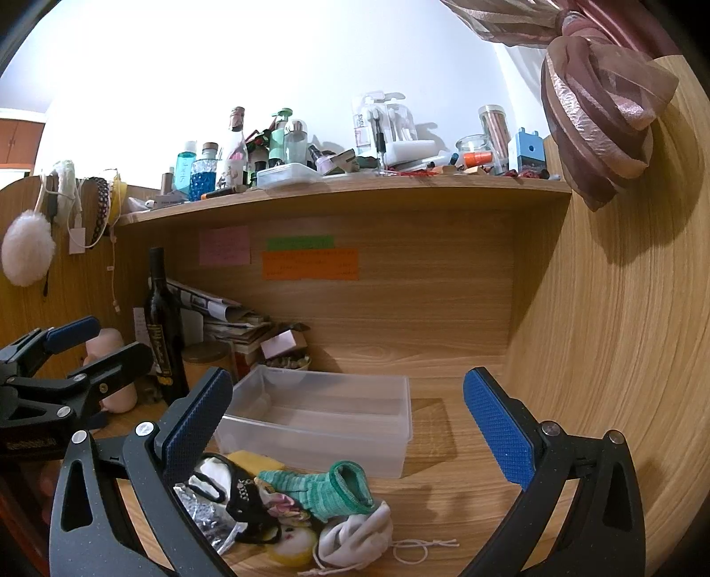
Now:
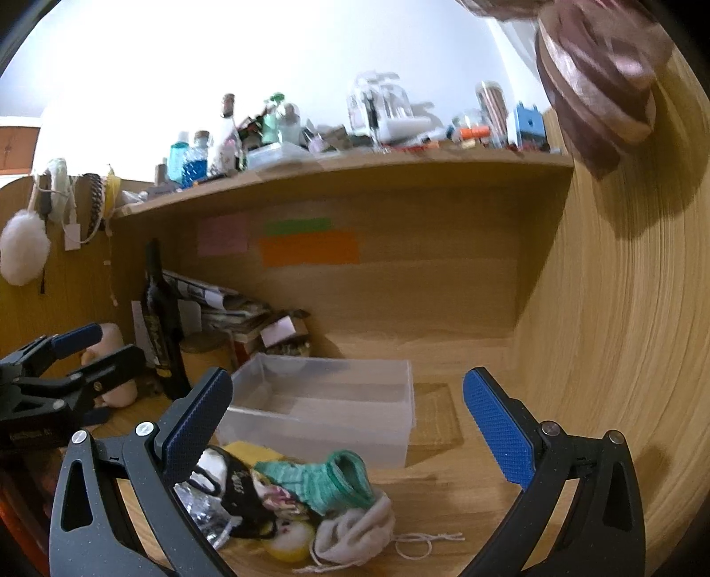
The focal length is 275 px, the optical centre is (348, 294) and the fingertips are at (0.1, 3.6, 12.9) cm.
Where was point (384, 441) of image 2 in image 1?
[381, 453]
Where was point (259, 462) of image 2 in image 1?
[263, 471]
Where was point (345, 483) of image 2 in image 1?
[347, 491]
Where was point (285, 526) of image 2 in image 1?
[289, 532]
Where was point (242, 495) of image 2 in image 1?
[248, 502]
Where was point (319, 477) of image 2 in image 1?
[322, 486]
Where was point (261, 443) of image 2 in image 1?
[262, 452]
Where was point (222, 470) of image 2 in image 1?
[227, 478]
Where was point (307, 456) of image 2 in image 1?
[307, 466]
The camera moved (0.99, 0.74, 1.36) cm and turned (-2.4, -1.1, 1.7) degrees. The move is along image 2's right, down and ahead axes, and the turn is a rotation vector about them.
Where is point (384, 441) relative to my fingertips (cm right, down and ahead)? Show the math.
Match in image 1: (381, 453)
Lens distortion: too large to triangulate
Depth by eye ≈ 26.1 cm
Right of the camera ≈ 3.8 cm
Down from the camera ≈ 15.6 cm
Offset = (right, down, depth) − fingertips = (3.8, 15.6, 26.1) − (0.1, 3.6, 12.9) = (3.7, 12.0, 13.2) cm
Between the fingers? no
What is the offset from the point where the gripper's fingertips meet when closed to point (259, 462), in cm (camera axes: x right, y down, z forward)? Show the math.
Match in image 1: (263, 471)
Lens distortion: large, but it has little effect on this depth
Corrected for the turn = (263, 471) rotated by (2.4, 1.1, -1.7) degrees = (276, 456)
Shift in x = 276 − 259 = 17 px
Pixels from centre = 276 − 348 = -72 px
Depth = (focal length × move right − pixels from centre × move ahead) ÷ shift = (275 × 0.99 − (-72) × 1.36) ÷ 17 = (272.25 − (-97.92)) ÷ 17 = 370.17 ÷ 17 = 21.8 cm
Right of the camera ≈ -8.5 cm
Down from the camera ≈ 16.1 cm
Offset = (right, down, depth) − fingertips = (-8.5, 16.1, 21.8) − (0.1, 3.6, 12.9) = (-8.6, 12.5, 8.9) cm
Between the fingers? no
